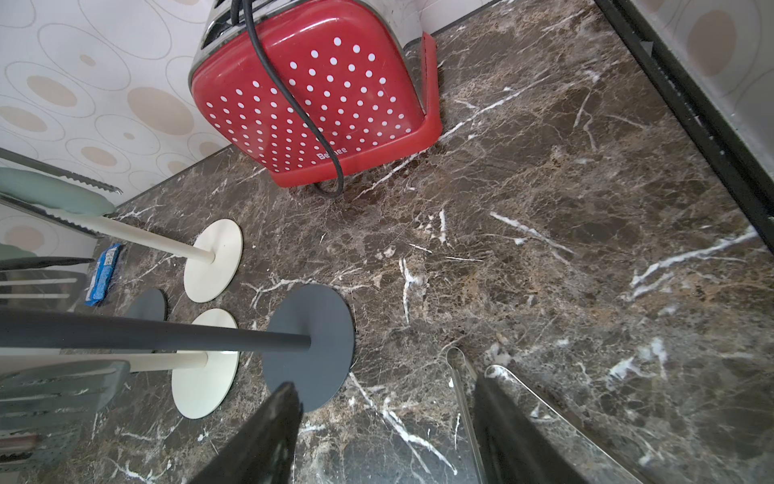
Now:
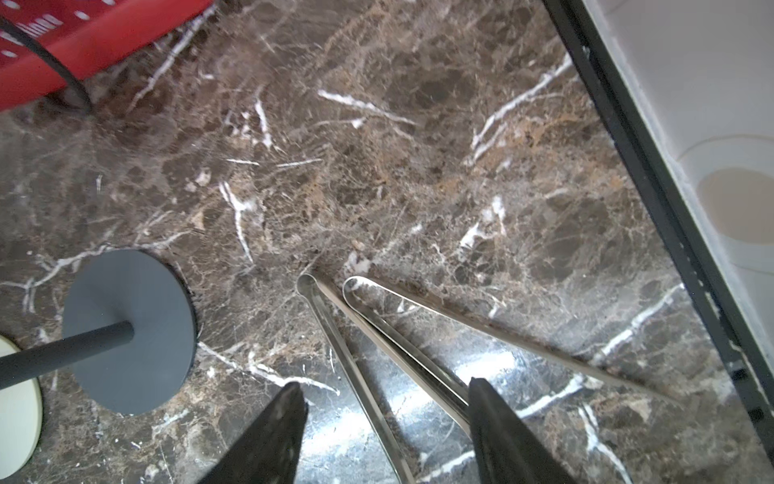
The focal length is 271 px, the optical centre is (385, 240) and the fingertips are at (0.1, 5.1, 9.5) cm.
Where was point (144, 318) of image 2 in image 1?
[318, 337]
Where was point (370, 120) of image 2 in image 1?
[531, 241]
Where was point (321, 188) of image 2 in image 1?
[477, 282]
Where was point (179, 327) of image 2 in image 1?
[339, 354]
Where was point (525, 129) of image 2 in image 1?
[696, 283]
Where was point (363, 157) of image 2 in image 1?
[520, 268]
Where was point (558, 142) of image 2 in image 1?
[740, 305]
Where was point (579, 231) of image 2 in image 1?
[771, 408]
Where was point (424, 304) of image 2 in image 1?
[564, 419]
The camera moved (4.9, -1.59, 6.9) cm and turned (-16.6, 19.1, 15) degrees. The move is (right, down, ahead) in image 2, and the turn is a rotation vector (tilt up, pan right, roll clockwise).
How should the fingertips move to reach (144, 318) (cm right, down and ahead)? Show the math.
In image 1: (318, 337)
Lens distortion: small
Corrected for the turn = (318, 337) rotated by (16.6, -19.1, -15) degrees = (240, 289)
Disparity in x = 240 − 144 = 96 px
Pixels from centre = 240 − 385 = -145 px
Depth = (focal length × move right − pixels from centre × move ahead) ÷ disparity = (271 × 4.9 − (-145) × 6.9) ÷ 96 = (1327.9 − (-1000.5)) ÷ 96 = 2328.4 ÷ 96 = 24.3 cm
Right of the camera ≈ -21.7 cm
Down from the camera ≈ 6.5 cm
Offset = (right, down, depth) − fingertips = (-21.7, 6.5, 24.3) − (0.1, 5.1, 9.5) = (-21.8, 1.4, 14.8) cm
Would closing now pinch that exact spot? no
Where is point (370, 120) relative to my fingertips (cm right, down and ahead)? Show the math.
In image 1: (531, 241)
Lens distortion: small
Corrected for the turn = (531, 241) rotated by (16.6, -19.1, -15) degrees = (420, 140)
Disparity in x = 420 − 370 = 50 px
Pixels from centre = 420 − 385 = 35 px
Depth = (focal length × move right − pixels from centre × move ahead) ÷ disparity = (271 × 4.9 − 35 × 6.9) ÷ 50 = (1327.9 − 241.5) ÷ 50 = 1086.4 ÷ 50 = 21.7 cm
Right of the camera ≈ -1.2 cm
Down from the camera ≈ -9.0 cm
Offset = (right, down, depth) − fingertips = (-1.2, -9.0, 21.7) − (0.1, 5.1, 9.5) = (-1.3, -14.1, 12.2) cm
Would closing now pinch that exact spot? no
